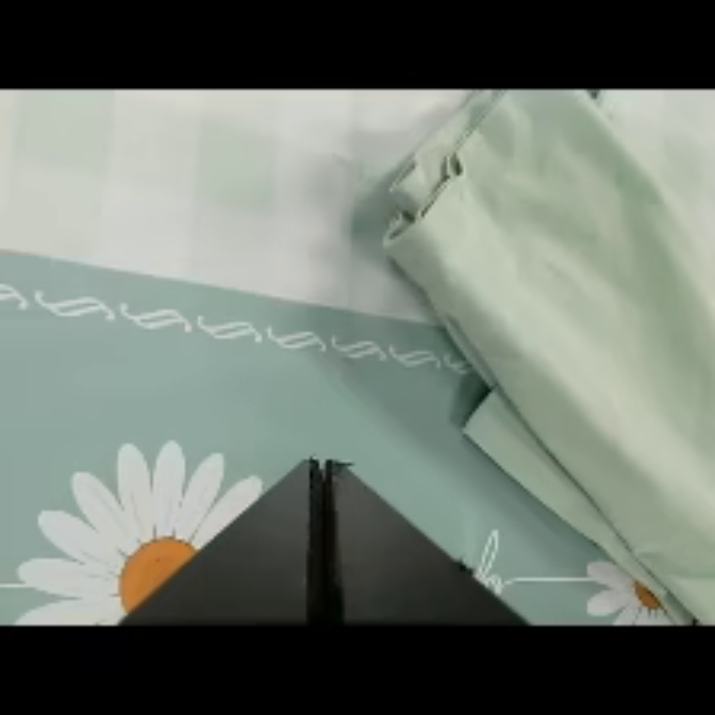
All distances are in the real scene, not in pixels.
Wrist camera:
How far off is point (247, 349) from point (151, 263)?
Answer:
5.9 centimetres
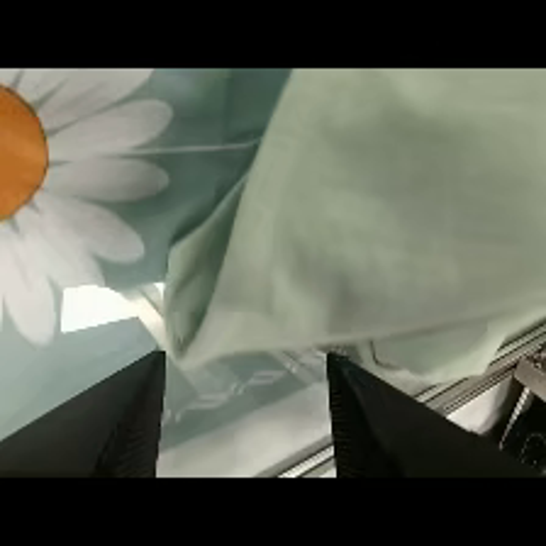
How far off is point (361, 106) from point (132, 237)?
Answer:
11.8 centimetres
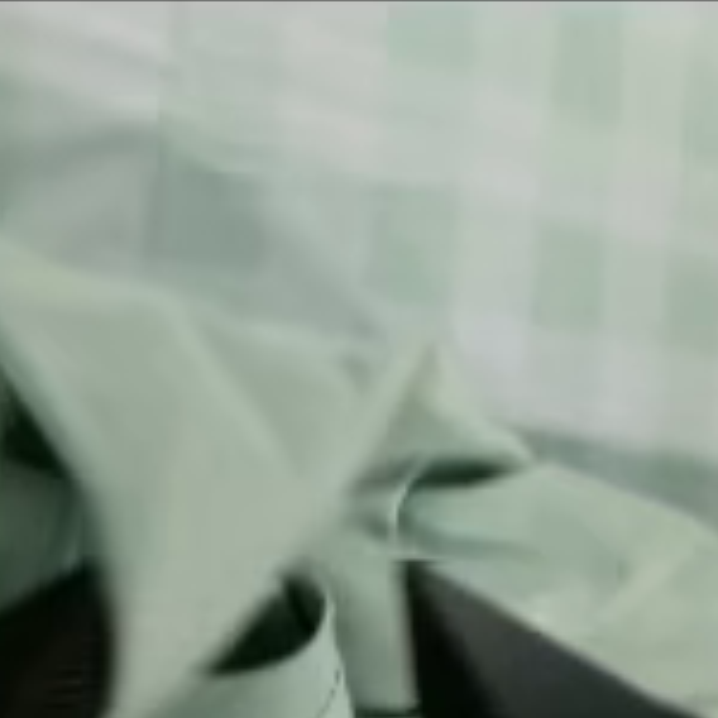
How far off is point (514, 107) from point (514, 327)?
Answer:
7.6 centimetres
